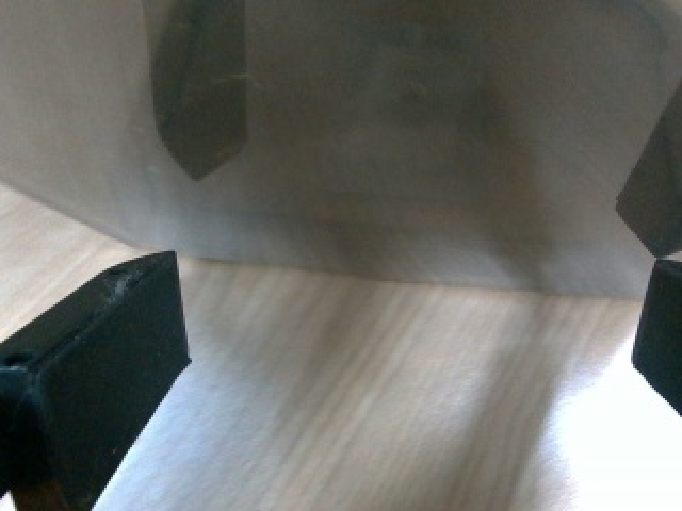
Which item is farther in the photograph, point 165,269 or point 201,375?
point 201,375

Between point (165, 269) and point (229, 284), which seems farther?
point (229, 284)

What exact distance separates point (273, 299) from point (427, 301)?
0.150ft

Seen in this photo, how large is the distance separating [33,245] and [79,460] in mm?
115

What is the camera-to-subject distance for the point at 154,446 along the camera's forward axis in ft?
0.419

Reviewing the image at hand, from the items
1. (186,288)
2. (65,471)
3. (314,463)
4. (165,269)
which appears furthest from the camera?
(186,288)

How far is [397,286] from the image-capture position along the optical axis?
0.138 m

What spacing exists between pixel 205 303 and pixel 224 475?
4.8 cm

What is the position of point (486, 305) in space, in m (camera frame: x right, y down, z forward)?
(0.043, 0.015, 0.134)

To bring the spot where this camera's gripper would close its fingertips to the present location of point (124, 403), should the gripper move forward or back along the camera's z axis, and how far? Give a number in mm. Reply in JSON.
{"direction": "back", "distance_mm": 40}

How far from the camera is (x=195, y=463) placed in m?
0.125

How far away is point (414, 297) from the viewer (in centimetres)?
13.7

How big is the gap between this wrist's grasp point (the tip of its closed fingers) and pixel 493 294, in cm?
3.7

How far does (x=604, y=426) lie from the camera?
0.119 m

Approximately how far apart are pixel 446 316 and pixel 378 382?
27 millimetres

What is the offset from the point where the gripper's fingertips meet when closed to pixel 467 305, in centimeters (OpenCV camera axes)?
(2.1, 0.8, 2.2)

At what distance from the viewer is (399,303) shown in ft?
0.447

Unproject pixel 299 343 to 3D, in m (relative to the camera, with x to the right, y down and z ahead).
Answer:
(-0.012, 0.026, 0.134)

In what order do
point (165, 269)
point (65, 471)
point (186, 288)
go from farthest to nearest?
point (186, 288)
point (165, 269)
point (65, 471)

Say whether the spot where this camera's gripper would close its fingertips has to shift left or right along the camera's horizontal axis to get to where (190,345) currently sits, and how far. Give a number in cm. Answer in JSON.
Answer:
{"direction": "left", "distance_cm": 6.0}

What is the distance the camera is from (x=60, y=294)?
0.478 feet

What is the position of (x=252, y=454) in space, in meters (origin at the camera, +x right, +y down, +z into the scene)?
(-0.023, 0.053, 0.125)

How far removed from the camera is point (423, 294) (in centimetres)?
13.7

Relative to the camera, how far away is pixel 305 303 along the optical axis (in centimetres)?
13.8

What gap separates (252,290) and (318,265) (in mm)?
21

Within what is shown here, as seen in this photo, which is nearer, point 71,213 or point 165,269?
point 165,269
